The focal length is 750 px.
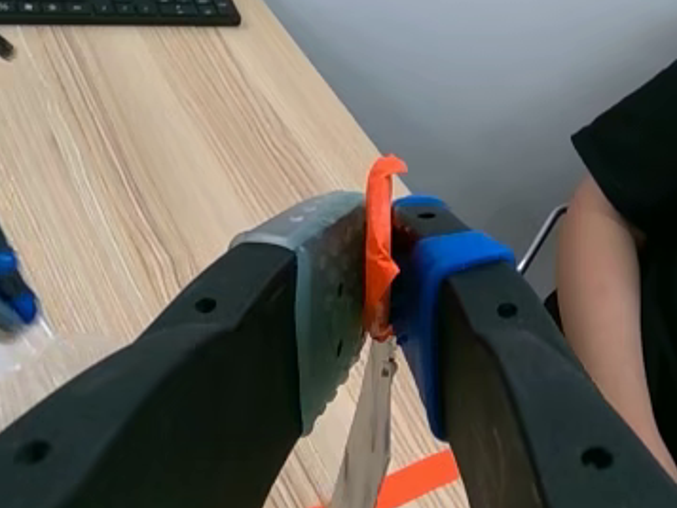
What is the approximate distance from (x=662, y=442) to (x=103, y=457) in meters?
0.68

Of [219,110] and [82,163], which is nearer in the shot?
[82,163]

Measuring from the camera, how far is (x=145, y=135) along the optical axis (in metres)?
0.61

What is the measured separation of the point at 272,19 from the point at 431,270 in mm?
734

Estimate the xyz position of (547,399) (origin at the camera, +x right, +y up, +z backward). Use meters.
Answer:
(0.021, -0.014, -0.072)

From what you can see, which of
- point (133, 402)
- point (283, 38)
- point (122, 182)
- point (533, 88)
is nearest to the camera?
point (133, 402)

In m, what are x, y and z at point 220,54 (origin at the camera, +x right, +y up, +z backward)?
(-0.111, 0.191, -0.720)

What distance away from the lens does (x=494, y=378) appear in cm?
7.9

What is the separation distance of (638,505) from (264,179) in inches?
22.35

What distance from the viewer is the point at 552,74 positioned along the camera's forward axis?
2.761ft

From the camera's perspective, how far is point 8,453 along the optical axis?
6.8cm

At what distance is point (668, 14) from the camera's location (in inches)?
29.75

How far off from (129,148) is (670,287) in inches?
19.03

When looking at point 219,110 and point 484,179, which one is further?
point 484,179

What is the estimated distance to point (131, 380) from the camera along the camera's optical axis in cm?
7.6

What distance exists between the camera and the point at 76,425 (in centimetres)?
7.0

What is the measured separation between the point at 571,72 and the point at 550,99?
43 mm

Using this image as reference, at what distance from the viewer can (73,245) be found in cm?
52.3

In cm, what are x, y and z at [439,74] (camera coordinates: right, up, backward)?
(12.1, 21.7, -88.3)

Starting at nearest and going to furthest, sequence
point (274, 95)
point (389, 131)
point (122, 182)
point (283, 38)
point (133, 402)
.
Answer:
point (133, 402) < point (122, 182) < point (274, 95) < point (283, 38) < point (389, 131)

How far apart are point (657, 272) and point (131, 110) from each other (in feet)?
1.61

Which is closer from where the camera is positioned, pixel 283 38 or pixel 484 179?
pixel 283 38

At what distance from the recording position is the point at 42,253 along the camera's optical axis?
51.4 cm
